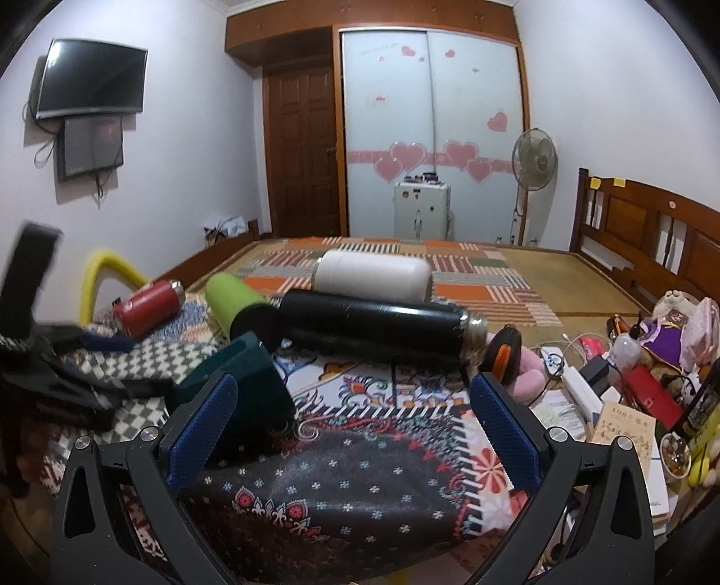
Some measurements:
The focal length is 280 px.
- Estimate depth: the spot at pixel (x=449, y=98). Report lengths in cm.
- 163cm
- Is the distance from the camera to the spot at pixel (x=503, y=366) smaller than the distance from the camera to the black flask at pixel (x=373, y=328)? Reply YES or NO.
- NO
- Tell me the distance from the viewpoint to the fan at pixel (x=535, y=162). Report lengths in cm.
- 130cm
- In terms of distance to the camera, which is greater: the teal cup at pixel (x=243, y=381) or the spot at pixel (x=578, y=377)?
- the spot at pixel (x=578, y=377)
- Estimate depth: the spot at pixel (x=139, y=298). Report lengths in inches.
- 13in
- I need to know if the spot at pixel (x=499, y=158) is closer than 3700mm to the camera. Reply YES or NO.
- YES
